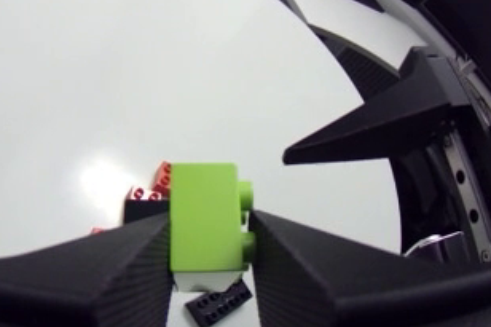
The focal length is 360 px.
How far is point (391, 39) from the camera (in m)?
1.175
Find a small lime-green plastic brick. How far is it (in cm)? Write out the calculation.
Location: (212, 198)
Edges: (171, 216), (241, 216)
Size in pixels = 241 - 171 = 70 px
Physical size ≈ 2.1 cm
Distance = focal length × physical size / size in pixels = 360 × 2.1 / 70 = 10.8 cm
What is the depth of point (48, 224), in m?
0.306
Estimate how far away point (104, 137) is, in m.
0.392
